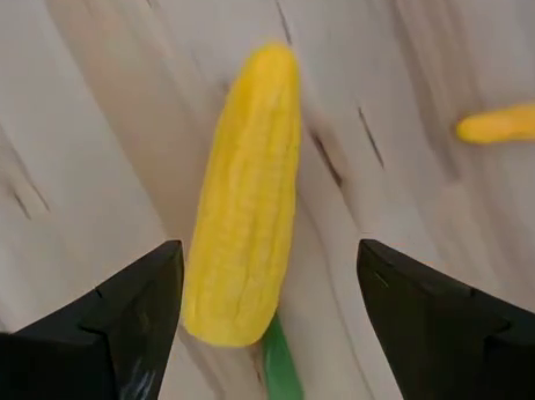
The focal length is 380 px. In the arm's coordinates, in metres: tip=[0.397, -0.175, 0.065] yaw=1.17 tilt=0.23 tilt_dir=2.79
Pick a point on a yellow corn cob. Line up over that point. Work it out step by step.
Yellow corn cob: at (237, 257)
Where the gripper would land: (267, 238)
Offset right in the image ≈ -0.010 m
Offset up in the image ≈ -0.007 m
Image right, in the arm's axes = (cos(yaw), sin(yaw)) = (cos(1.17), sin(1.17)) = (0.390, 0.921)
Image up, in the arm's axes = (-sin(yaw), cos(yaw)) = (-0.921, 0.390)
Move = offset right × image right + offset up × image up = -0.010 × (0.390, 0.921) + (-0.007) × (-0.921, 0.390) = (0.003, -0.012) m
Goal = tip + move = (0.397, -0.175) + (0.003, -0.012) = (0.400, -0.187) m
Length of the move = √(0.003² + (-0.012)²) = 0.012 m
Lined up before the move (within 0.02 m)? 0.012 < 0.02, so yes
